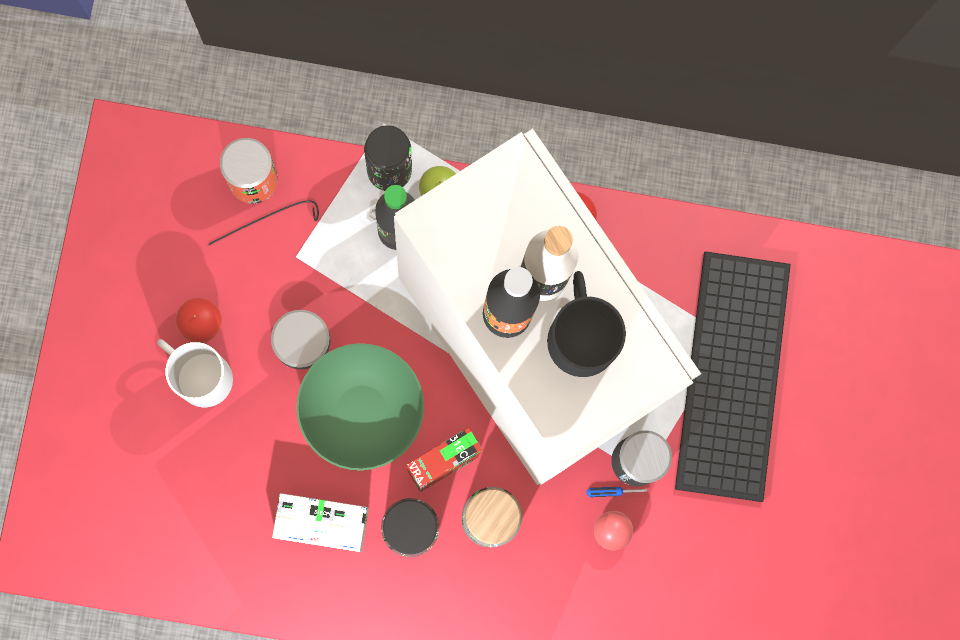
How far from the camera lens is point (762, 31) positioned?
2684 mm

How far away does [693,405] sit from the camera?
2386 millimetres

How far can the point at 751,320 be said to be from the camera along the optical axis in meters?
2.41

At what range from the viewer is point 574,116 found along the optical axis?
329.6 centimetres

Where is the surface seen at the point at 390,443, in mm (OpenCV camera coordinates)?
(-130, 180, 2359)

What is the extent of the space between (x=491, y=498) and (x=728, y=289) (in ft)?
1.59

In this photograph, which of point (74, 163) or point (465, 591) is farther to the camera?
point (74, 163)

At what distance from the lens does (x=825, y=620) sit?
7.754 feet

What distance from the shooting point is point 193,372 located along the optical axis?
2380 millimetres

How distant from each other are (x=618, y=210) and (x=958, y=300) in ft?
1.74

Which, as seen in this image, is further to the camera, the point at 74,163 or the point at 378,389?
the point at 74,163

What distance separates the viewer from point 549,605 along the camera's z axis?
2352mm

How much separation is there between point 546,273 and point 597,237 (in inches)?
7.28

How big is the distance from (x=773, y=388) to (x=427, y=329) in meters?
0.52

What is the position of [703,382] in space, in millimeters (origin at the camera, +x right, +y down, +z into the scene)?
(330, 92, 2395)

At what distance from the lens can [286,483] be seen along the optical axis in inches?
93.10

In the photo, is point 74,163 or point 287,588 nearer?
point 287,588
